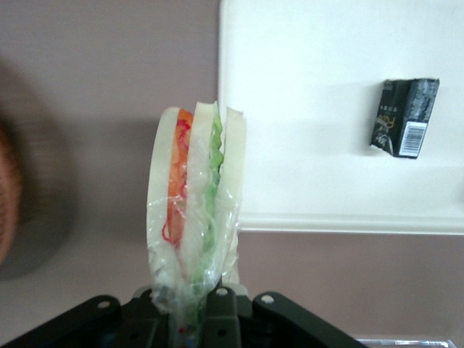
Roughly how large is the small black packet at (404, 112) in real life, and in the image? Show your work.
Real size ≈ 7.0 cm
Endpoints: (394, 156), (412, 80)
Apparent size = √((412 − 394)² + (156 − 80)²) = 78 px
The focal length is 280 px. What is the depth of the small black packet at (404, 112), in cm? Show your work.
Depth = focal length × real size / apparent size = 280 × 7.0 / 78 = 25.1 cm
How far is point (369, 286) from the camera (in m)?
0.381
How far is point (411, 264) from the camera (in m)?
0.371
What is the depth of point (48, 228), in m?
0.347
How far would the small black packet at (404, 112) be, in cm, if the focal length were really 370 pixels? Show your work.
Depth = focal length × real size / apparent size = 370 × 7.0 / 78 = 33.2 cm
